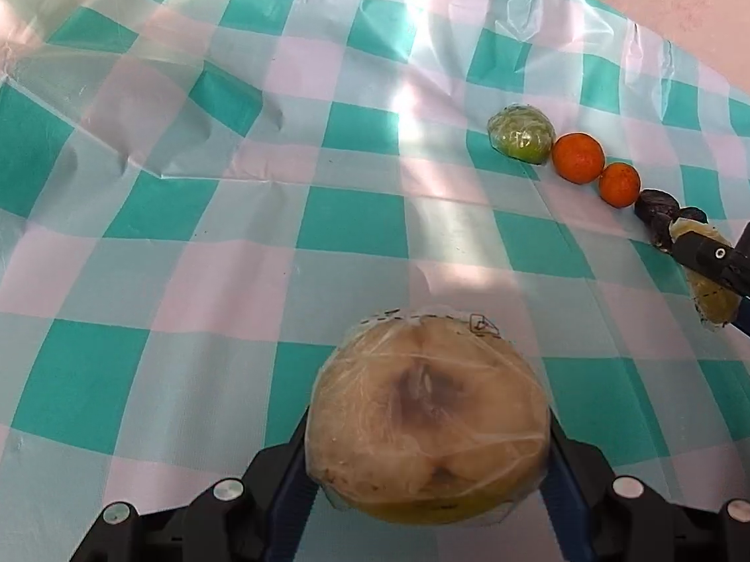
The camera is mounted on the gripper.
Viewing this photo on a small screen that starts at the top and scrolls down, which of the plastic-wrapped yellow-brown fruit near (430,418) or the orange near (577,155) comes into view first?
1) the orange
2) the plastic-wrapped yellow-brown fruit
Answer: 1
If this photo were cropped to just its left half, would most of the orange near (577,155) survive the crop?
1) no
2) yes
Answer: 1
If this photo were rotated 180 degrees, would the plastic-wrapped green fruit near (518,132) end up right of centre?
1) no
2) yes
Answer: 1
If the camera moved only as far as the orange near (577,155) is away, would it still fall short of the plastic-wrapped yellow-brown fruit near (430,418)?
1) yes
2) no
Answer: 2
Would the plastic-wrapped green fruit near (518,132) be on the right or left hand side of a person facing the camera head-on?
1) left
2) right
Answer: 1
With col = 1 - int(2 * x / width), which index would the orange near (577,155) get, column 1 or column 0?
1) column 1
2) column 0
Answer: 2
